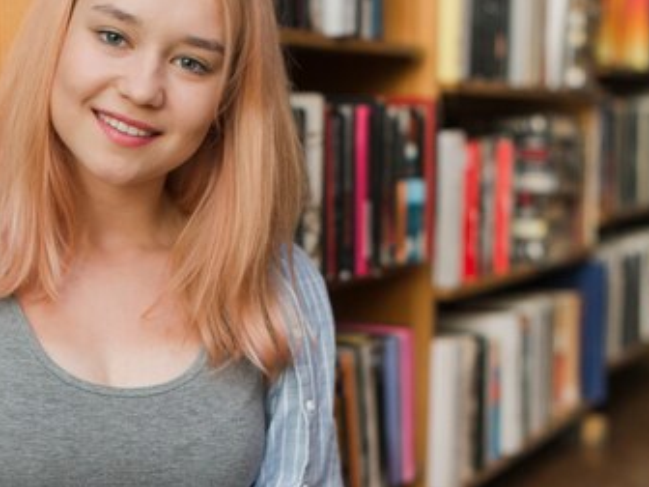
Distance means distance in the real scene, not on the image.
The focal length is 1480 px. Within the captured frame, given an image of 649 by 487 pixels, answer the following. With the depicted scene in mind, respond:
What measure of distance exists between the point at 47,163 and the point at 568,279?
8.52ft

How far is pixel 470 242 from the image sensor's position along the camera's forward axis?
3049mm

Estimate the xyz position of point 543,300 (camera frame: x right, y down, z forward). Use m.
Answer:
(0.52, 0.14, 3.55)

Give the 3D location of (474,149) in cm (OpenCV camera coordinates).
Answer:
(31, -19, 307)

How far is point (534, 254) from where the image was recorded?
3.40 metres

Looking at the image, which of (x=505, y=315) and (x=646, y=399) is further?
(x=646, y=399)

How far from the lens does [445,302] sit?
3.51 meters

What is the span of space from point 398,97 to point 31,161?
4.87 ft

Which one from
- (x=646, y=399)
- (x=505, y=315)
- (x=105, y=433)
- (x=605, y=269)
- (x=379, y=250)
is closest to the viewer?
(x=105, y=433)

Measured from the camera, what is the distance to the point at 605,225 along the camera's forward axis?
4.92m

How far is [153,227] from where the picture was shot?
164cm

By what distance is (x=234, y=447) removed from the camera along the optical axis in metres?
1.53

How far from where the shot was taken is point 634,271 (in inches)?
175

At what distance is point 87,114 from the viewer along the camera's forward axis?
1472 mm

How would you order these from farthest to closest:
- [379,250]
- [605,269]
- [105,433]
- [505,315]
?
[605,269], [505,315], [379,250], [105,433]

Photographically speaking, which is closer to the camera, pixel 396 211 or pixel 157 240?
pixel 157 240

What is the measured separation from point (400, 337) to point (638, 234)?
7.26 feet

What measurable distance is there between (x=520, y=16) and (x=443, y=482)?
1.06m

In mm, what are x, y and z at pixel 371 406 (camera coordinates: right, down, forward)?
(84, 292, 2660)

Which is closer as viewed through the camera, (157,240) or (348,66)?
(157,240)

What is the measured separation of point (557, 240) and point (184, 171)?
210cm

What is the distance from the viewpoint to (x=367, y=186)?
2.60 metres

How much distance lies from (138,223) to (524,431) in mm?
1941
